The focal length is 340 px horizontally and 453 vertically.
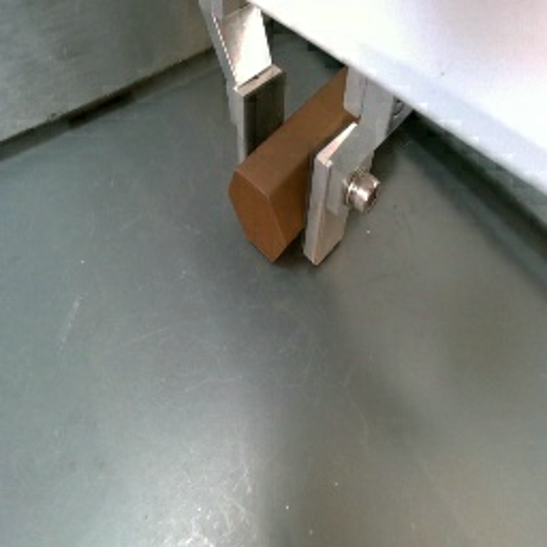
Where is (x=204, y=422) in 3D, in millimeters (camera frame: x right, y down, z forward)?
(-22, 38, 115)

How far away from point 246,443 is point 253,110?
97mm

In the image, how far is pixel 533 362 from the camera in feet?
0.406

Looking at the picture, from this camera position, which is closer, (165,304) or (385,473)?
(385,473)

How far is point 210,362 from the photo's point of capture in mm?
125

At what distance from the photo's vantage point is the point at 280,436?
113 millimetres

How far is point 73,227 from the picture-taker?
154 millimetres

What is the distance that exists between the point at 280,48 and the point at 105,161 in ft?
0.404

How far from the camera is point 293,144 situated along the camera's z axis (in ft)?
0.446

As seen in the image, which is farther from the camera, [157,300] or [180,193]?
[180,193]

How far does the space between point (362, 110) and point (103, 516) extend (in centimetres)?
12.6

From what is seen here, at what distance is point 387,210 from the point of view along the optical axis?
0.157 meters

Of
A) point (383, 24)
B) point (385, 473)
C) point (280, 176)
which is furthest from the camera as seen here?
point (280, 176)

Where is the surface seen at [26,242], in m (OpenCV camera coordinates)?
(-0.109, -0.011, 0.150)

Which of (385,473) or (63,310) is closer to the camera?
(385,473)

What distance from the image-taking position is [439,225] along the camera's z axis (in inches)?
6.01

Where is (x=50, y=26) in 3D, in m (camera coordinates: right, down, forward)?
(-0.111, -0.096, 0.170)

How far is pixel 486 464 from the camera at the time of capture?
109 millimetres

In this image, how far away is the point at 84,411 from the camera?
11.7cm

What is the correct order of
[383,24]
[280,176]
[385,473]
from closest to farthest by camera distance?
1. [383,24]
2. [385,473]
3. [280,176]

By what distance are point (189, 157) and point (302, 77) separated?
0.082 m

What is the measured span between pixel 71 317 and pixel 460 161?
0.609 feet
